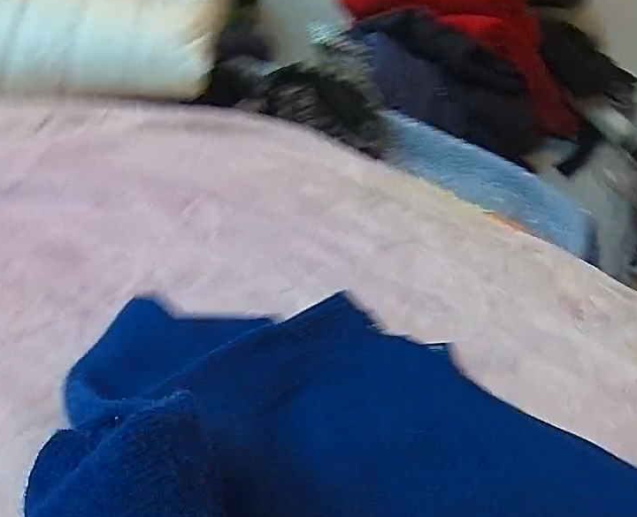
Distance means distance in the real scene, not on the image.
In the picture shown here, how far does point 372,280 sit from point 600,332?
19.8 cm

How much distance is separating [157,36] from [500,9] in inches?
47.07

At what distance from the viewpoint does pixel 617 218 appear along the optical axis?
66.63 inches

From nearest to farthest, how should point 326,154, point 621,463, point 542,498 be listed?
point 542,498 < point 621,463 < point 326,154

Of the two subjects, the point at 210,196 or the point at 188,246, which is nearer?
the point at 188,246

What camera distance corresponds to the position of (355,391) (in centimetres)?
28.2

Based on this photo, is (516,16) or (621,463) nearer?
(621,463)

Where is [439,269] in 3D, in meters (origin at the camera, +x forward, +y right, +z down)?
(0.469, 0.086, 0.006)

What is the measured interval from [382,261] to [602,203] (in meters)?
1.460

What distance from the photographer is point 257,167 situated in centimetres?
53.4

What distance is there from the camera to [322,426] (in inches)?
10.07

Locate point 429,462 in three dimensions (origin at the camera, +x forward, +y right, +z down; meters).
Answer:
(0.253, 0.046, 0.079)

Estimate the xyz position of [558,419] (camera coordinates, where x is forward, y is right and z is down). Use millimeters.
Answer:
(345, 136, 82)

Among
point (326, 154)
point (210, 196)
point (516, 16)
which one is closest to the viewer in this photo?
point (210, 196)

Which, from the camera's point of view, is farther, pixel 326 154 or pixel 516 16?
pixel 516 16

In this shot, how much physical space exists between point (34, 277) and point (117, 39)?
37.0 centimetres

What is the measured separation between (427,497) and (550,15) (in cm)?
183.1

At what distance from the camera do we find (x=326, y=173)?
575 mm

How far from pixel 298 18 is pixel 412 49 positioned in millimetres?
1020

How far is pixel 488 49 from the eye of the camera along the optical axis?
1.549m

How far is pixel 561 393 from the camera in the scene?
37.1 cm

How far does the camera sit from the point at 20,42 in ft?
1.876

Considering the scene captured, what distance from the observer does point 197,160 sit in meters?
0.511
